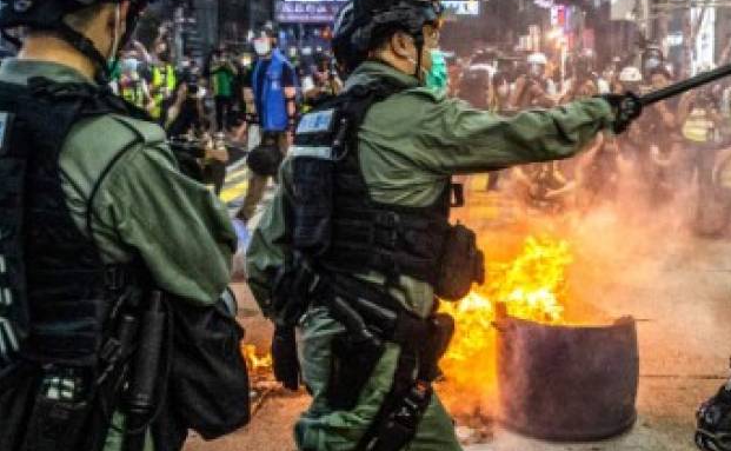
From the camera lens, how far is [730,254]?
8706 millimetres

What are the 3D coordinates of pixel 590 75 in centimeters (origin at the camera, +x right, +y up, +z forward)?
(302, 201, 1269)

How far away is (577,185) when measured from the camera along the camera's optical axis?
33.2 feet

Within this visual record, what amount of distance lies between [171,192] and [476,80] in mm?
14823

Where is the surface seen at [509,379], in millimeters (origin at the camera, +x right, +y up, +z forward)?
(651, -699, 4354)

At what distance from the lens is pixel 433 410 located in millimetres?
2920

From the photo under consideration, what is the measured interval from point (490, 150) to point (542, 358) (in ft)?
5.67

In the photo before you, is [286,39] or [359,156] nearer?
[359,156]

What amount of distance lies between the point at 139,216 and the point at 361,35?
1174 mm

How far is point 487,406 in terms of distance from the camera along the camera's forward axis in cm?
466

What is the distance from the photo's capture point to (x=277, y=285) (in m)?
3.04

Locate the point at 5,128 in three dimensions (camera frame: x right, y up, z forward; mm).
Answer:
(-730, 199, 2062)

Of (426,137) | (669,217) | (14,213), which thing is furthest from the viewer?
(669,217)

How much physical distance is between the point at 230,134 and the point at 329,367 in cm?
1723

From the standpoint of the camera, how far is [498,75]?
18.3 m

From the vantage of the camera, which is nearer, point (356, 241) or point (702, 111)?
point (356, 241)

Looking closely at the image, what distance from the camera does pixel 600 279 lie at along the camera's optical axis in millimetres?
7650

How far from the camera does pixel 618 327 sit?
165 inches

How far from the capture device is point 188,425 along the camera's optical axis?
7.79 ft

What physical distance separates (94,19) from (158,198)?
1.55 feet

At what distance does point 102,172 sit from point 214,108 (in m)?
15.9

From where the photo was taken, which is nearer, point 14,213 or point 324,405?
point 14,213

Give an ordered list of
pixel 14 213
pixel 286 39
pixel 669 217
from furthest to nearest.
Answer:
pixel 286 39, pixel 669 217, pixel 14 213
